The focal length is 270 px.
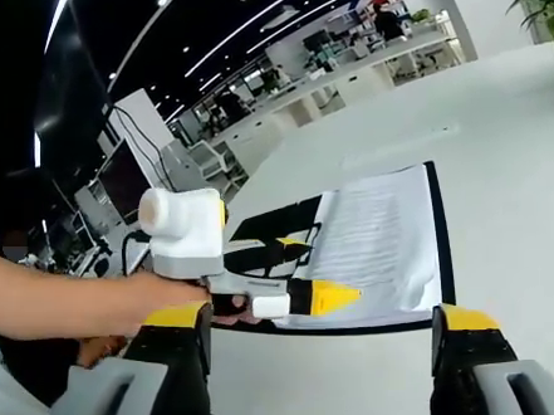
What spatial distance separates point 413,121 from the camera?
1.956 ft

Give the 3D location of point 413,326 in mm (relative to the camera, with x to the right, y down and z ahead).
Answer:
(133, 123, 222)

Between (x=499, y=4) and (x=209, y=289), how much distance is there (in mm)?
3128

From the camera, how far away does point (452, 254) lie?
0.25 m

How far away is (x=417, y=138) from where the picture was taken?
1.688 ft

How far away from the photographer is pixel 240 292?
219 millimetres

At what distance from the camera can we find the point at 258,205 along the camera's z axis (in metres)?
0.74

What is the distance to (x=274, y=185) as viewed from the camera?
793 mm

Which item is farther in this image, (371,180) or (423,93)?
(423,93)

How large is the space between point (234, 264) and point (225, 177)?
3.39 m

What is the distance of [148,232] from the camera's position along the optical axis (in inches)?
7.74

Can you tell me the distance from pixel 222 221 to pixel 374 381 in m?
0.21

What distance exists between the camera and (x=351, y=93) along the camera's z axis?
228.4 centimetres

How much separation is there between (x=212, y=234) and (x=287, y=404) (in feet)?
0.66

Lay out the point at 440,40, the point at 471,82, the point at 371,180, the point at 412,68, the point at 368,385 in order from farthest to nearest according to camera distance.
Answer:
the point at 412,68, the point at 440,40, the point at 471,82, the point at 371,180, the point at 368,385

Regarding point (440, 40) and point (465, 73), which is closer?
point (465, 73)

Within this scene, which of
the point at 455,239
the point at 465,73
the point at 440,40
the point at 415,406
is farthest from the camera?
the point at 440,40

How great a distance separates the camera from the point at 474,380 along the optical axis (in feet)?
0.21

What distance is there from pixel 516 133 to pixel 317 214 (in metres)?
0.41

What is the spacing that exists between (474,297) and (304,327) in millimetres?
201

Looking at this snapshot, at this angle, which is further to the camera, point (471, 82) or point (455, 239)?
point (471, 82)

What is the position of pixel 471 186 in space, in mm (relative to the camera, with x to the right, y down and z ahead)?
(281, -28, 310)

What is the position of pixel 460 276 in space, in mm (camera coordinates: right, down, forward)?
(193, 78, 228)
